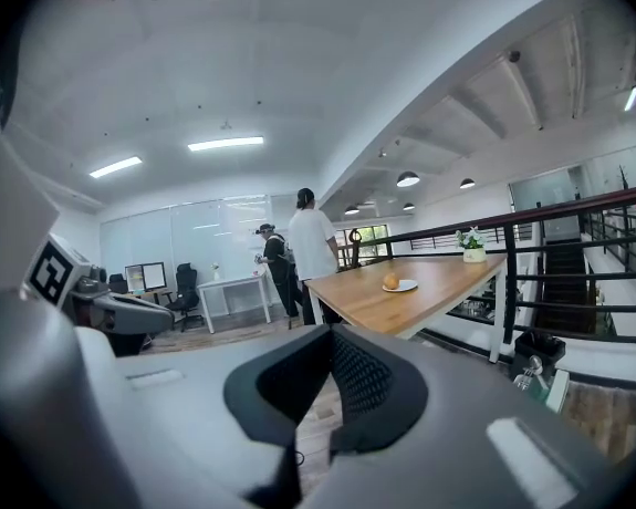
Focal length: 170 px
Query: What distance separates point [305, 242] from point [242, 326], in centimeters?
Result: 191.4 centimeters
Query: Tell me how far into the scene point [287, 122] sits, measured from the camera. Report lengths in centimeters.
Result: 279.9 centimeters
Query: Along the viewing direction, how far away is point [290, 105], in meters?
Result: 2.432 meters
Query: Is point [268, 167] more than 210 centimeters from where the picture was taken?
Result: Yes
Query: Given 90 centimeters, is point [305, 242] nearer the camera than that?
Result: No
